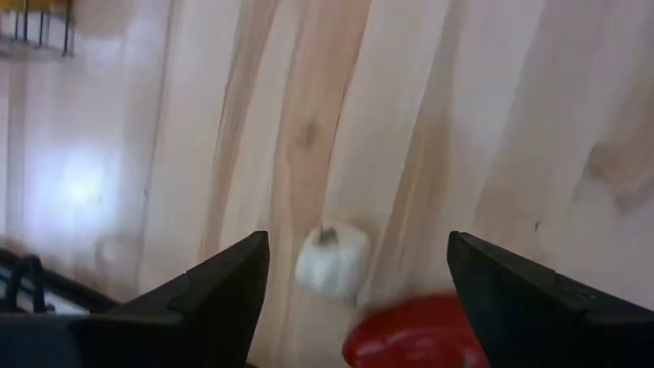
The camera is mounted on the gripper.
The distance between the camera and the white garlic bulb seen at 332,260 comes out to 0.177m.
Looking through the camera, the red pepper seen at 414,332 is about 0.184m away.
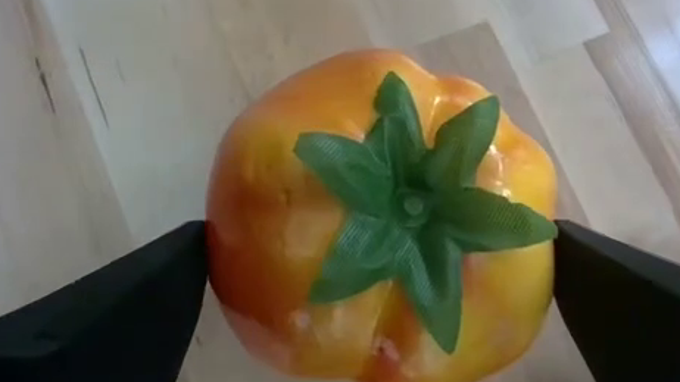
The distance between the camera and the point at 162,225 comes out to 0.140m.
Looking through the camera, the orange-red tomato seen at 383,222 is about 0.086m away.
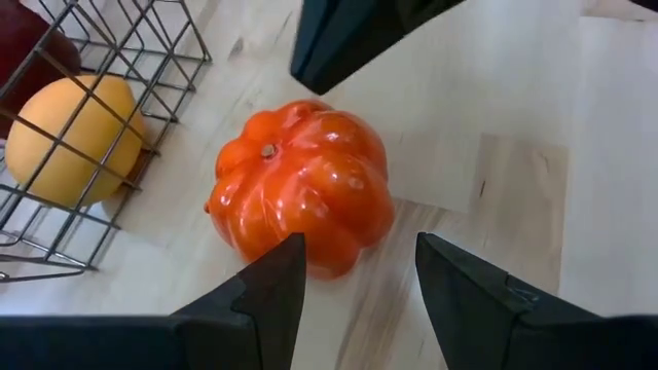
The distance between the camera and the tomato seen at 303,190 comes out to 0.115m.
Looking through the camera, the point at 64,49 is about 0.220m away.
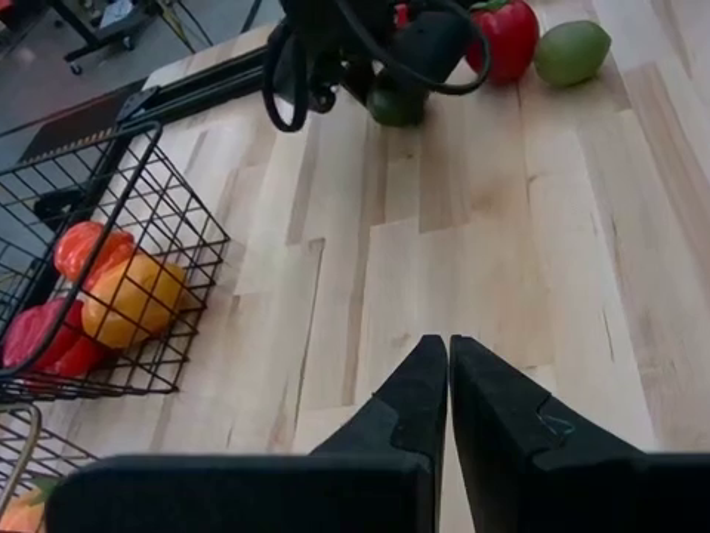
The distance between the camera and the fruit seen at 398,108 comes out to 0.426m.
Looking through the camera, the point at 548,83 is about 0.398m away.
